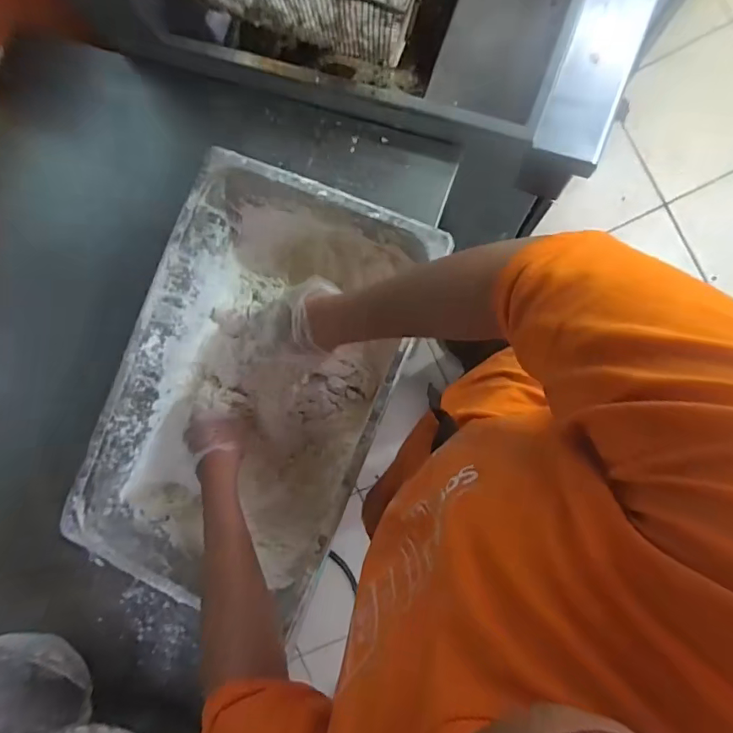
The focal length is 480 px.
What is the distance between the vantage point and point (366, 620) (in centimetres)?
37.2

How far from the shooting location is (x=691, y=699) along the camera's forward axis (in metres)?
0.150

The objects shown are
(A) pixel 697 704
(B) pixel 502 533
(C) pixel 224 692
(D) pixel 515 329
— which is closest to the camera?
(A) pixel 697 704

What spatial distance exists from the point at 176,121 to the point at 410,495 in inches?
33.47

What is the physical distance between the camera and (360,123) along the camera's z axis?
71.7 cm

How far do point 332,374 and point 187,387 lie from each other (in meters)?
0.223

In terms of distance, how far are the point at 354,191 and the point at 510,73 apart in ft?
0.944

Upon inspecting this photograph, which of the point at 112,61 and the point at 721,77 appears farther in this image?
the point at 721,77

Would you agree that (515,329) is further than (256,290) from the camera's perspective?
No

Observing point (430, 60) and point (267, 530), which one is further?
point (430, 60)

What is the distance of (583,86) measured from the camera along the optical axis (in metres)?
0.636

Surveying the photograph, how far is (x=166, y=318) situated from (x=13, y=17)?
0.600m

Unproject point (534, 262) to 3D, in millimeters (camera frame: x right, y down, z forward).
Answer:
(113, -70, 325)

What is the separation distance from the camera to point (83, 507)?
23.85 inches

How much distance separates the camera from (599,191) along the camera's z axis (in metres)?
1.453

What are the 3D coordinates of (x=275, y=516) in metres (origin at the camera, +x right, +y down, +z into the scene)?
(-0.131, 0.215, 0.695)

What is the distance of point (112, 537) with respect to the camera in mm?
612

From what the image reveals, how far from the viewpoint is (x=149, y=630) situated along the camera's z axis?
2.478 feet

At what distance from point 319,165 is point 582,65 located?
0.376m

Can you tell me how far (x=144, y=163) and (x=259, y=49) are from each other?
0.278 m

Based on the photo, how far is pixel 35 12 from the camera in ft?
2.574

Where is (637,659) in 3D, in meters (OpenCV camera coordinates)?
(0.094, 0.102, 0.168)

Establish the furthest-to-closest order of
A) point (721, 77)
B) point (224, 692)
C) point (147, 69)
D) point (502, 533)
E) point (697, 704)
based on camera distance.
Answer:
point (721, 77), point (147, 69), point (224, 692), point (502, 533), point (697, 704)
